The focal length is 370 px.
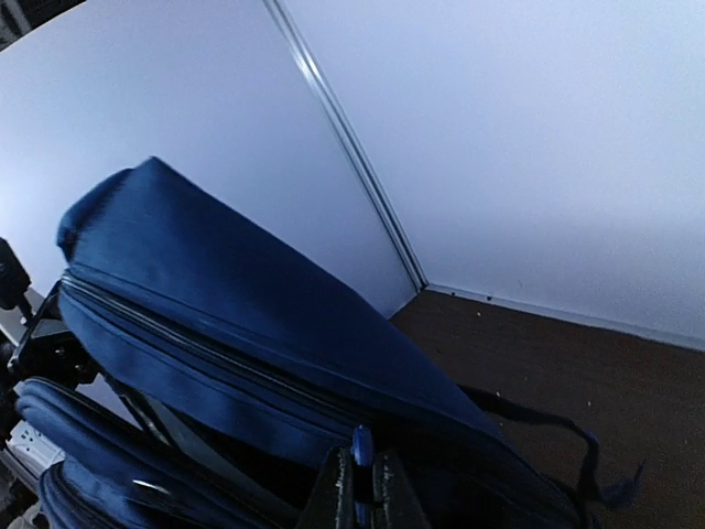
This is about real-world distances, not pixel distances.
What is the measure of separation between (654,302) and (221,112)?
2.675ft

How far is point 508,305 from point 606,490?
417mm

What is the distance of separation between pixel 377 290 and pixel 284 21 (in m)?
0.661

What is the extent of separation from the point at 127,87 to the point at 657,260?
0.913 meters

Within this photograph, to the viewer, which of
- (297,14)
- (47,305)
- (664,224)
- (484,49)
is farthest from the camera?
(297,14)

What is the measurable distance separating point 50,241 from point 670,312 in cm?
101.4

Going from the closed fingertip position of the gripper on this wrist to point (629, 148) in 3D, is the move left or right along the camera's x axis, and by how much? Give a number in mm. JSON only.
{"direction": "right", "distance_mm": 319}

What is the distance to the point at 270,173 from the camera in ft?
2.400

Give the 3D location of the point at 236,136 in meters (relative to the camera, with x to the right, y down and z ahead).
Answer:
(-0.242, -0.251, 0.688)

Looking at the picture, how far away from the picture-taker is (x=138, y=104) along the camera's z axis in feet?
1.903

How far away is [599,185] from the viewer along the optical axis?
409 mm

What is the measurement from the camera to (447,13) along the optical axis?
17.33 inches

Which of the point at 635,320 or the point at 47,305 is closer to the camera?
the point at 47,305

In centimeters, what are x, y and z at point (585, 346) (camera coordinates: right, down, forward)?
(34.2, 12.6, 48.1)

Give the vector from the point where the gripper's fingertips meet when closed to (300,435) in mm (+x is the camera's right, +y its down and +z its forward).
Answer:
(-20, 1, 18)

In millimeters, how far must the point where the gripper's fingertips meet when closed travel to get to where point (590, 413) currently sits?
435

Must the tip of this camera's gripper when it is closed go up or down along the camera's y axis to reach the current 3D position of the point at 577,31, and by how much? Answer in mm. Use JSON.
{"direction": "up", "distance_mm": 317}

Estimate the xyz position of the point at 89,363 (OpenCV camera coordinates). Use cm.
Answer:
(-21.4, 8.0, 23.8)

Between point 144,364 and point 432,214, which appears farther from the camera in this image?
point 432,214

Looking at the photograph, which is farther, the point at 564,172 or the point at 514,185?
the point at 514,185

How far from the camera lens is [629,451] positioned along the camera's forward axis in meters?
0.308

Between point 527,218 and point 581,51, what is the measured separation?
0.281 metres

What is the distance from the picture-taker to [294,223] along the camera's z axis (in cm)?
76.8

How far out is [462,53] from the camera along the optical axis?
467mm

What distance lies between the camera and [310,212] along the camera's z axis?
2.572 feet

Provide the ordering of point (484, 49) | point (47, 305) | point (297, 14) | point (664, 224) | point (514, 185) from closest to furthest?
point (47, 305) → point (664, 224) → point (484, 49) → point (514, 185) → point (297, 14)

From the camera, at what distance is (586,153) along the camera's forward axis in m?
0.402
